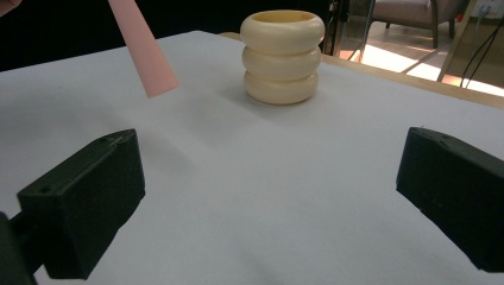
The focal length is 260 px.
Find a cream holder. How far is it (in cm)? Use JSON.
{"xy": [281, 32], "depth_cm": 28.1}
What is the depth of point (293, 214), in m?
0.198
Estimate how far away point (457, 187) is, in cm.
7.0
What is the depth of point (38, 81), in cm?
42.4
